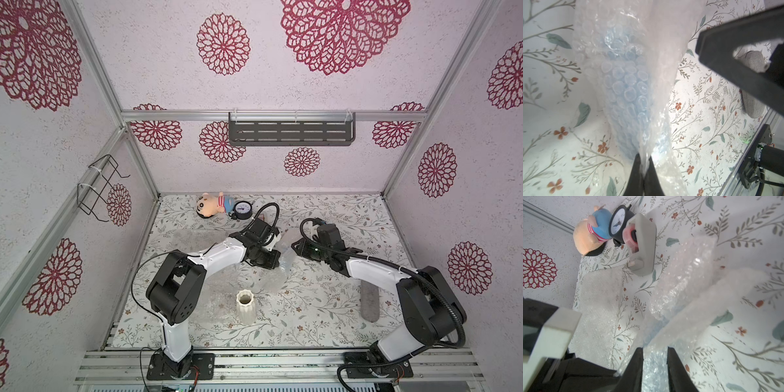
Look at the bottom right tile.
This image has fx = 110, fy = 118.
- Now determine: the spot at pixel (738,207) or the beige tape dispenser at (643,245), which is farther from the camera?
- the beige tape dispenser at (643,245)
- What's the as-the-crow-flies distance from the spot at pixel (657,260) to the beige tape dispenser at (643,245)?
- 0.041 metres
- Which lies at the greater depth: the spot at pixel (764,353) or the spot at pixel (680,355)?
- the spot at pixel (680,355)
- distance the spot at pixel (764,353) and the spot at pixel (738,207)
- 0.186 metres
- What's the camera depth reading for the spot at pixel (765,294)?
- 0.128 metres
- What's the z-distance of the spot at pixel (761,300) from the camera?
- 0.130 metres
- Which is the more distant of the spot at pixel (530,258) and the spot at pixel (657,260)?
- the spot at pixel (530,258)
